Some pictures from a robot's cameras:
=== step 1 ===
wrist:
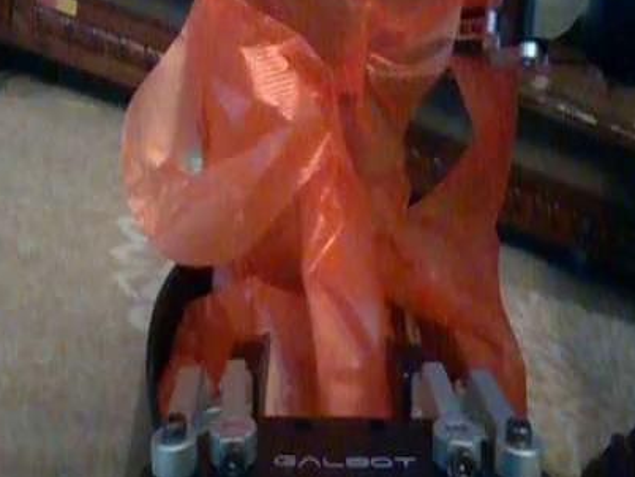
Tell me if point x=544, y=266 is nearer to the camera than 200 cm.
yes

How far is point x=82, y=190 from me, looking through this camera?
approximately 71.6 cm

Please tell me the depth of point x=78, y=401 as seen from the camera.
approximately 53.3 cm

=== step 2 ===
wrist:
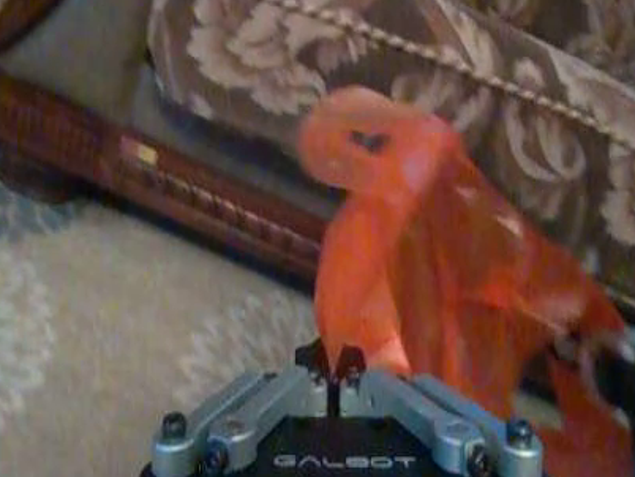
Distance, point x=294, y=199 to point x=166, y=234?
approximately 26.1 cm

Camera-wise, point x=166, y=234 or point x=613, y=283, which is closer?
point x=613, y=283

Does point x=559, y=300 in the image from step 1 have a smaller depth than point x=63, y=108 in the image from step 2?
no

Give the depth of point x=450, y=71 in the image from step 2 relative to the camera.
approximately 69.1 cm

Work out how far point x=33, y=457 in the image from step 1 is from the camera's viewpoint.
approximately 48.6 cm

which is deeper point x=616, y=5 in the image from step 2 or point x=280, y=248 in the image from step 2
point x=616, y=5 in the image from step 2

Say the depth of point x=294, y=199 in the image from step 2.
approximately 84.7 cm

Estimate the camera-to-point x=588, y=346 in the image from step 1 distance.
approximately 92.6 cm

